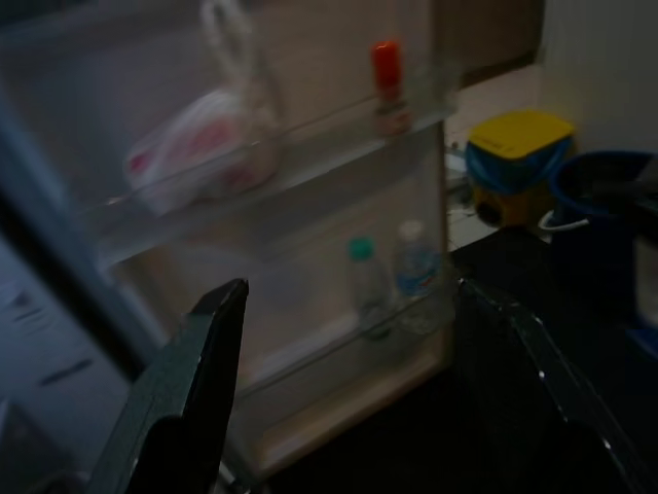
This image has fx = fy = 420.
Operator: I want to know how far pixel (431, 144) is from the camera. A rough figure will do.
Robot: 42 cm
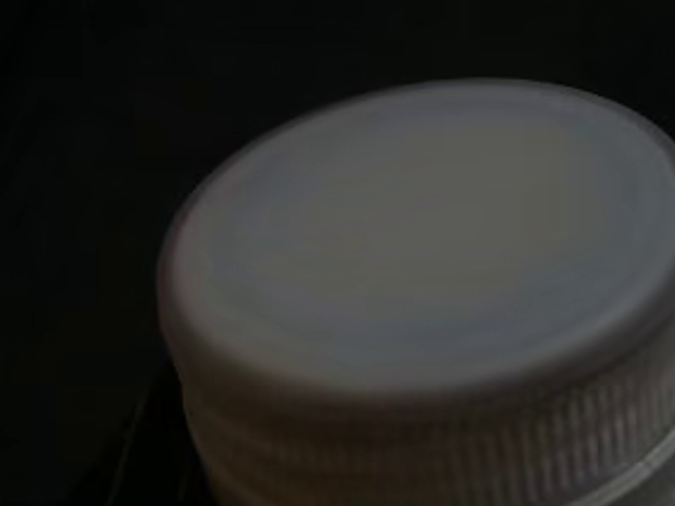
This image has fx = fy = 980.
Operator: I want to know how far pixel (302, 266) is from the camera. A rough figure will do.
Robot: 7 cm
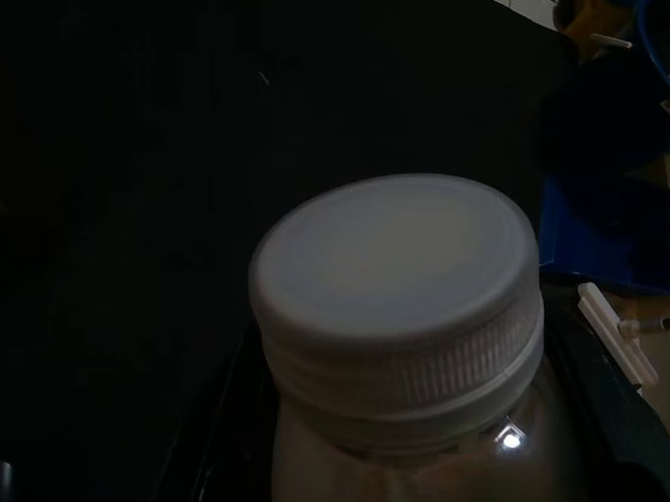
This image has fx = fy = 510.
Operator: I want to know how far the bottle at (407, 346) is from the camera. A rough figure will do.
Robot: 6 cm
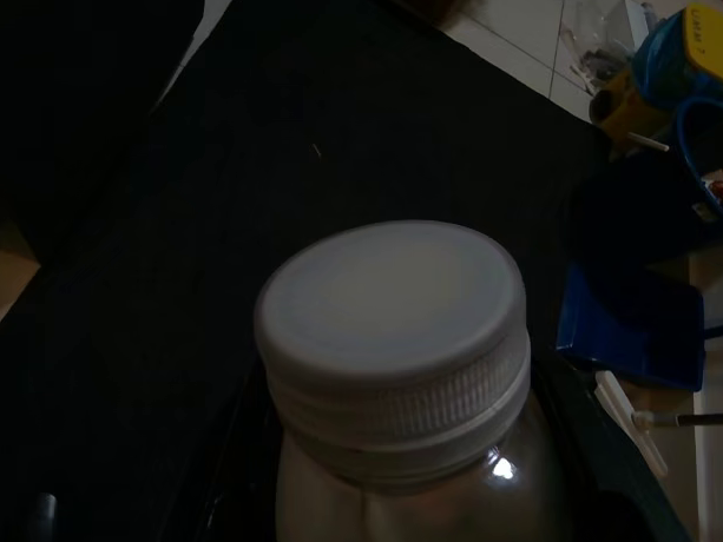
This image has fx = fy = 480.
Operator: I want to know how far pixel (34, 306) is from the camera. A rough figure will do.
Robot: 46 cm
